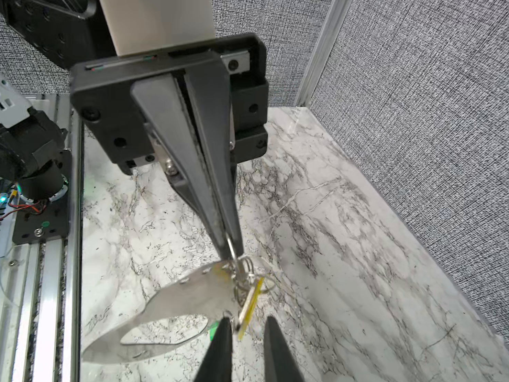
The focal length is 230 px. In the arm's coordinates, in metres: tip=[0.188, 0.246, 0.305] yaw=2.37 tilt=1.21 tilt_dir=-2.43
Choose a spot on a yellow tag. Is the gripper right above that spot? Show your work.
Yellow tag: at (251, 307)
Where the gripper would land: (243, 334)
Gap right in the picture ~ 0.002 m
Gap up in the picture ~ 0.008 m
Picture right, in the arm's axes = (cos(yaw), sin(yaw)) = (cos(2.37), sin(2.37)) = (-0.717, 0.697)
Picture up, in the arm's axes = (-sin(yaw), cos(yaw)) = (-0.697, -0.717)
Move = gap right * picture right + gap up * picture up = 0.002 * (-0.717, 0.697) + 0.008 * (-0.697, -0.717) = (-0.007, -0.004) m
Target = tip + move = (0.188, 0.246) + (-0.007, -0.004) = (0.181, 0.242) m
Distance to move = sqrt((-0.007)**2 + (-0.004)**2) = 0.008 m
Lined up (within 0.02 m)? 0.008 < 0.02, so yes
